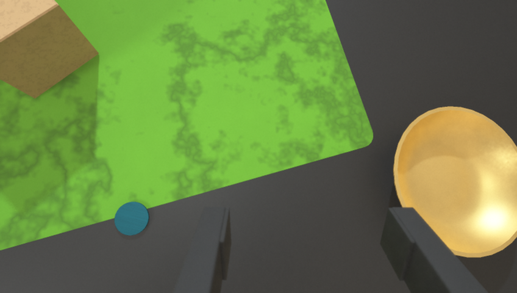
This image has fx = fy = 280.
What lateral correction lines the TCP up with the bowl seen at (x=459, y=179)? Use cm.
right: 15.2 cm
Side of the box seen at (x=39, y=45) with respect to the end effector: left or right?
left
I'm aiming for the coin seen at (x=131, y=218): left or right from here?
left
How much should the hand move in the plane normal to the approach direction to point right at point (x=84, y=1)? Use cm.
left: 16.5 cm, up: 9.1 cm
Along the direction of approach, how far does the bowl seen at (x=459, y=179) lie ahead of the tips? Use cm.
11.6 cm
